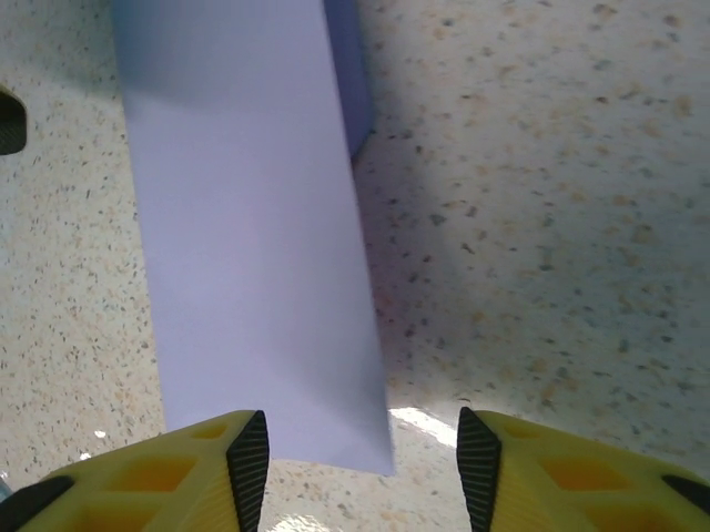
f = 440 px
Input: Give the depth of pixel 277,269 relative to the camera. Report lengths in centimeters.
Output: Its depth is about 13.0 centimeters.
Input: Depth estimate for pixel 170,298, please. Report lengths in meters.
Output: Roughly 0.159 meters.
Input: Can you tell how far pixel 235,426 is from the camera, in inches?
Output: It's 3.2 inches away.
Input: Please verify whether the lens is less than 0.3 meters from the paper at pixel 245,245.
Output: Yep.
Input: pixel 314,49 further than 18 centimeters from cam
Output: Nope.
